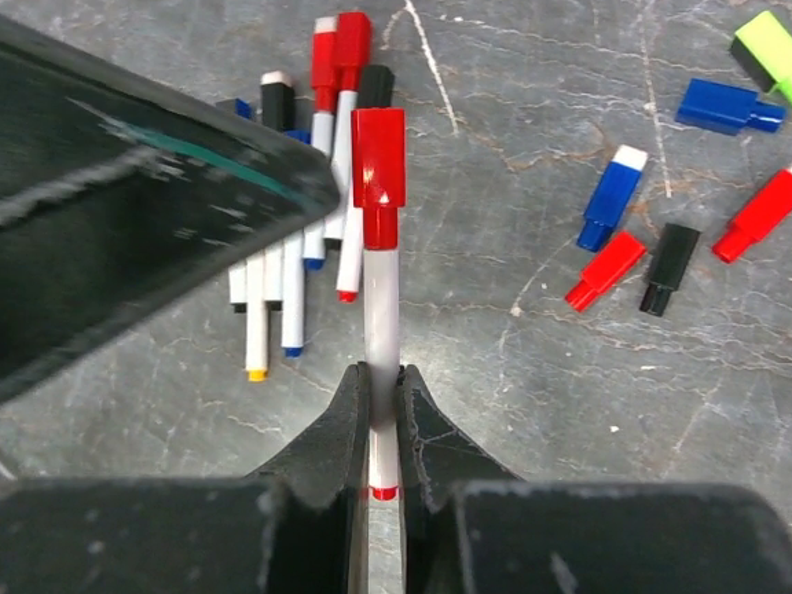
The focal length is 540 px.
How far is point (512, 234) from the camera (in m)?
0.224
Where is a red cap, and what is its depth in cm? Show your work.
Position in the image: (622, 250)
Opposite edges: (571, 303), (635, 239)
Span in pixels = sqrt((635 - 571)**2 + (303 - 239)**2) = 91 px
True span ~ 3.3 cm
Distance = focal length * true span / span in pixels = 540 * 3.3 / 91 = 19.6 cm
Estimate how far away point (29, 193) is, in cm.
8.4
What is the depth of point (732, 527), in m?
0.033
